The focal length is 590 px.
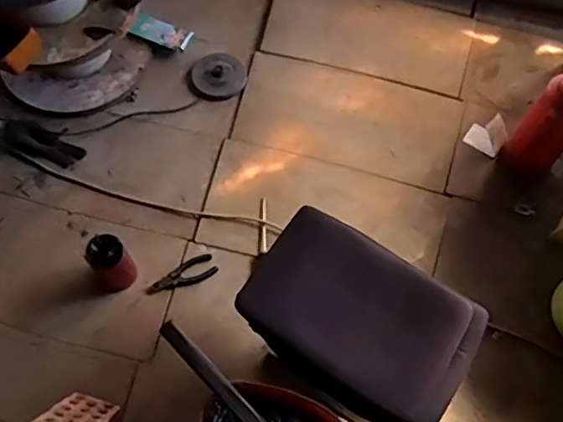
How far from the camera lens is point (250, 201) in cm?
145.3

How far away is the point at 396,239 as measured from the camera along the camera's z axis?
1.43m

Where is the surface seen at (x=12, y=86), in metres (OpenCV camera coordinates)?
(-0.709, -0.328, 1.553)

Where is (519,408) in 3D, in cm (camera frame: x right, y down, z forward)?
(50.1, 41.5, 124.1)

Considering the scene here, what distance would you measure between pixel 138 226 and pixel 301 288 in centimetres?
59.5

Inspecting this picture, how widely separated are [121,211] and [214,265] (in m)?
0.27

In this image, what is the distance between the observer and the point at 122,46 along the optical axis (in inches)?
63.45

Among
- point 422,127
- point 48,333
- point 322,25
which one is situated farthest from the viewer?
point 322,25

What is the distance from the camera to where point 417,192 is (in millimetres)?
1461

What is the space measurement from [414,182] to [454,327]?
55.2 cm

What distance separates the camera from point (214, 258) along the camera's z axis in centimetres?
138.6

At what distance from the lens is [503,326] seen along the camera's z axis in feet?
4.40

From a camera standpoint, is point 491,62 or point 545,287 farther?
point 491,62

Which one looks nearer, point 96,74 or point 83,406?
point 83,406

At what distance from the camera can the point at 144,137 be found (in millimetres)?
1518

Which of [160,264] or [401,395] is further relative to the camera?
[160,264]

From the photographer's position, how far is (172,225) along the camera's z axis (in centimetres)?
142.0

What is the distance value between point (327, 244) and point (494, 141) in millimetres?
705

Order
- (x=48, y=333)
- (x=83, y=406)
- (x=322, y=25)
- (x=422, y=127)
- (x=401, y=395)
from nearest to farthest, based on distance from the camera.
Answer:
(x=401, y=395) < (x=83, y=406) < (x=48, y=333) < (x=422, y=127) < (x=322, y=25)

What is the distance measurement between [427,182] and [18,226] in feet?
3.26

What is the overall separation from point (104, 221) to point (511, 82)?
1.14 m

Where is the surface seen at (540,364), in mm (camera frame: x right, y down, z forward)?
(558, 331, 1270)

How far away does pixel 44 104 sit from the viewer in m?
1.53
